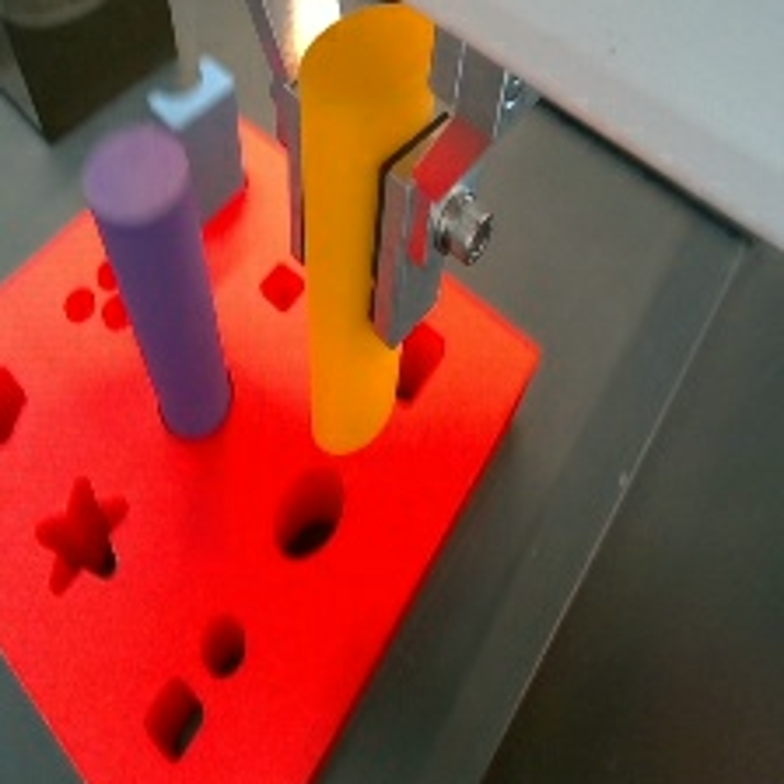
**Question:** Is the thick purple cylinder narrow enough for the jaws at an opening of 6.6 centimetres?
A) Yes
B) No
**Answer:** A

**Question:** In the image, should the red board @ (197, 624) move up or down to reach the thick purple cylinder?
A) up
B) down
**Answer:** A

